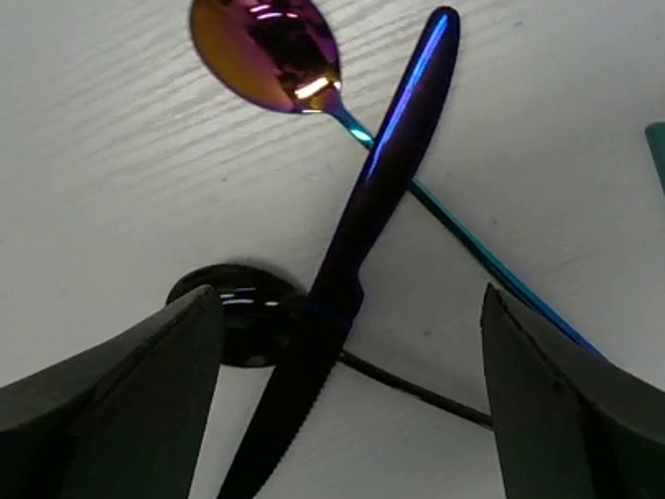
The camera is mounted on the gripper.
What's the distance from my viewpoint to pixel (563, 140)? 8.7 inches
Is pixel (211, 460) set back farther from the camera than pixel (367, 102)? yep
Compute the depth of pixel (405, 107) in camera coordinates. 8.6 inches
